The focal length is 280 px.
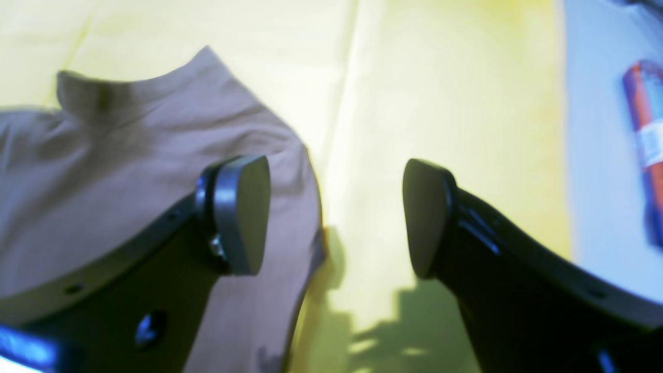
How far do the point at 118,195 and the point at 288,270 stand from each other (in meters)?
0.150

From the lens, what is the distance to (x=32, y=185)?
0.221m

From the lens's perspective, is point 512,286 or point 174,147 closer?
point 512,286

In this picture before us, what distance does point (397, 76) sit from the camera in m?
0.292

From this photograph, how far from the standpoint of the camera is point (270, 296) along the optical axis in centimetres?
20.8

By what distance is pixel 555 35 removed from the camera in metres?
0.338

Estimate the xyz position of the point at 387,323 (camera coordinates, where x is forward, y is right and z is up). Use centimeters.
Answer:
(20.8, 4.0, -10.0)

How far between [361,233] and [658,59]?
1.462 ft

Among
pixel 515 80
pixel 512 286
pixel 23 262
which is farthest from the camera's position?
pixel 515 80

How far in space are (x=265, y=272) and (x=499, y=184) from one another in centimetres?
21.7

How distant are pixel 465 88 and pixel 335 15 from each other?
0.163m

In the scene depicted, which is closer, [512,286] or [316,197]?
[512,286]

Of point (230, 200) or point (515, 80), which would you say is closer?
point (230, 200)

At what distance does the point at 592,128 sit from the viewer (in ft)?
0.963

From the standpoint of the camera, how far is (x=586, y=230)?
9.75 inches

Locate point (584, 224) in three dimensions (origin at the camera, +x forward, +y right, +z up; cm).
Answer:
(25.0, 22.3, -3.3)

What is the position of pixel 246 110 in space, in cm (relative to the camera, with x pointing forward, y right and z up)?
(26.3, -8.0, 7.1)

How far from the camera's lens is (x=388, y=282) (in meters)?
0.218

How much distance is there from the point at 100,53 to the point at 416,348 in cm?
38.0

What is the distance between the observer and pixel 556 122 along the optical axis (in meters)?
0.290

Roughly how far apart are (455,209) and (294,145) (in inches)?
7.58

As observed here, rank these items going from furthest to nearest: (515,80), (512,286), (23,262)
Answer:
(515,80) > (23,262) > (512,286)

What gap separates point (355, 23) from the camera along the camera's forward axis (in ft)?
1.029
